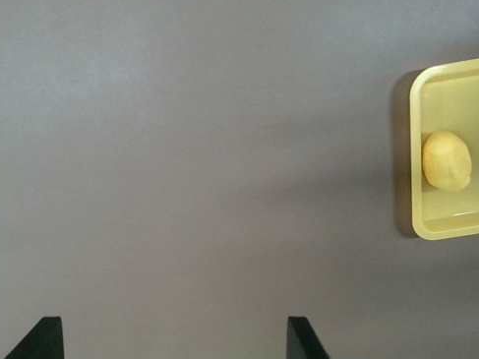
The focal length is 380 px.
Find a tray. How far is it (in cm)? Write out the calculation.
Position in the image: (462, 224)
Edge pixels: (459, 62), (459, 236)
Size in pixels = 236 - 62 = 174 px
True size ≈ 26.3 cm
Distance from the camera = focal length × true size / size in pixels = 380 × 26.3 / 174 = 57.4 cm
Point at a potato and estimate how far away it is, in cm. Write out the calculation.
Position in the image: (446, 160)
Edge pixels: (447, 131), (447, 191)
Size in pixels = 191 - 131 = 60 px
True size ≈ 8.9 cm
Distance from the camera = focal length × true size / size in pixels = 380 × 8.9 / 60 = 56.4 cm
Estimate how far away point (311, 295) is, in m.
0.643
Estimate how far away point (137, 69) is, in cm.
55.8
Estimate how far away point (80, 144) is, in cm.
58.6
